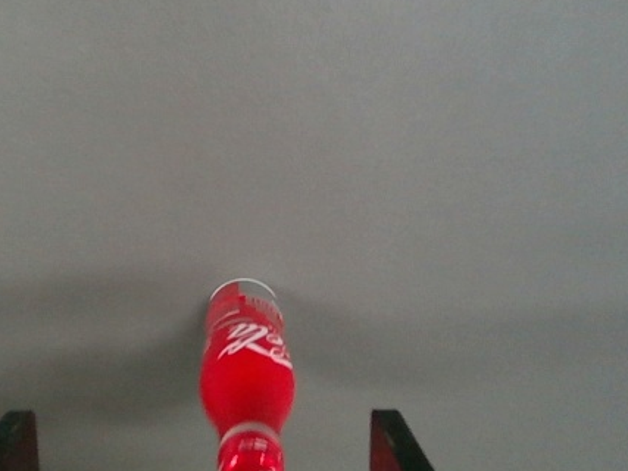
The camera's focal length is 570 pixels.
The distance from the fingertips to the bottle is 125 millimetres.
